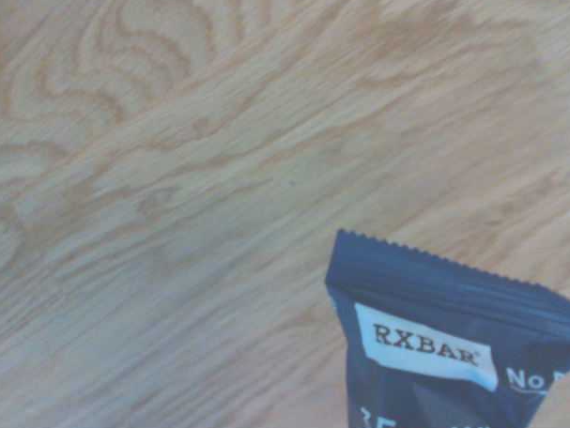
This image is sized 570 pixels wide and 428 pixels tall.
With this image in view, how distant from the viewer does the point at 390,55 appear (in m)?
0.21

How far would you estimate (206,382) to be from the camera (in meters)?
0.23

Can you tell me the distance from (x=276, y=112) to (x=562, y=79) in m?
0.10

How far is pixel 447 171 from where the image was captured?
20.9cm

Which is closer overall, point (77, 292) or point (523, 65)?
point (523, 65)

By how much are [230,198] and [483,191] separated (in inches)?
3.67

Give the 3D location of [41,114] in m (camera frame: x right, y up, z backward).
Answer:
(-0.095, 0.039, -0.223)

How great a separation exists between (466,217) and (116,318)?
0.458 ft

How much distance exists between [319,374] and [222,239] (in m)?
0.06

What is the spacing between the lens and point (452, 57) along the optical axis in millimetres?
207

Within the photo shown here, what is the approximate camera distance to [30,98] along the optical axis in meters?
0.22

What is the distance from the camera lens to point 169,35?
8.53 inches

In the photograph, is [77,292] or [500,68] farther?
[77,292]

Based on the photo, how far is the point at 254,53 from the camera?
214 millimetres

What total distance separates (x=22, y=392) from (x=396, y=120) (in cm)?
18.3

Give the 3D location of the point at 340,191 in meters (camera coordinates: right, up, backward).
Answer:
(0.021, 0.008, -0.213)

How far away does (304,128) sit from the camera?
0.21 meters

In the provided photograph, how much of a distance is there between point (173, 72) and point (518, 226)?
0.14m

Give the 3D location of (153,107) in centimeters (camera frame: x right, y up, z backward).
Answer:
(-5.0, 4.1, -21.7)

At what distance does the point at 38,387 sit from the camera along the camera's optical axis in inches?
9.10
